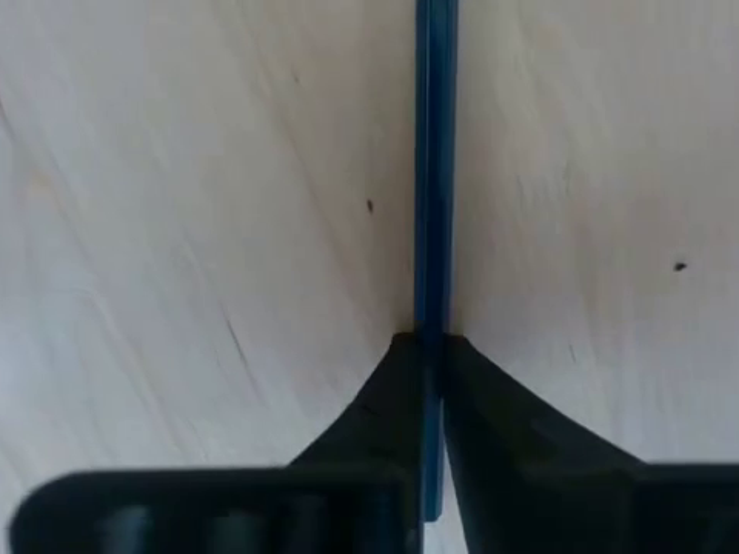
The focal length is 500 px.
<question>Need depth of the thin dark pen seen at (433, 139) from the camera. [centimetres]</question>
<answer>8.7 centimetres</answer>
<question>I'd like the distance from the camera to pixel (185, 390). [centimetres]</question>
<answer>10.5 centimetres</answer>
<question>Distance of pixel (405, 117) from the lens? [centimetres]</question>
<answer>8.6 centimetres</answer>
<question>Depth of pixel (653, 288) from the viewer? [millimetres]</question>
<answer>92 millimetres</answer>
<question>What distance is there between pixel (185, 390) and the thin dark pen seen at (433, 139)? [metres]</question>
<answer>0.071 metres</answer>
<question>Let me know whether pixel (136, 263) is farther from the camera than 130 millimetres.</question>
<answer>no</answer>
